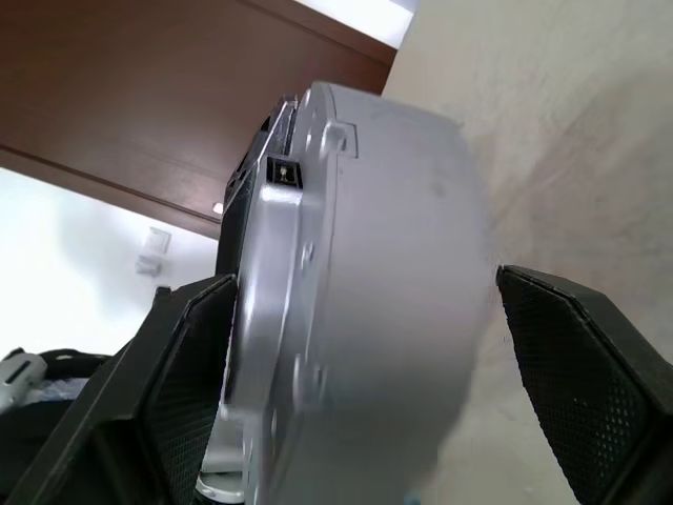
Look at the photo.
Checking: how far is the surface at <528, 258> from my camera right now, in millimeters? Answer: roughly 202 millimeters
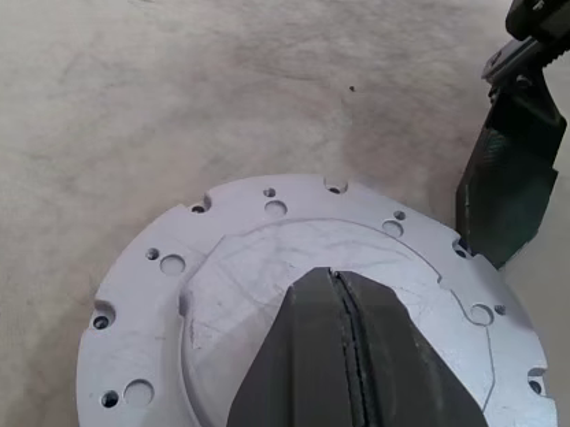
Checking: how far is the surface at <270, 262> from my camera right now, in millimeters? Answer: roughly 117 millimeters
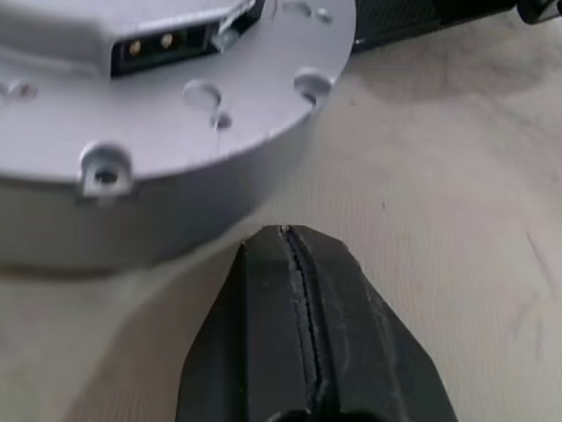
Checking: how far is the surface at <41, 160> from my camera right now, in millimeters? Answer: roughly 66 millimeters
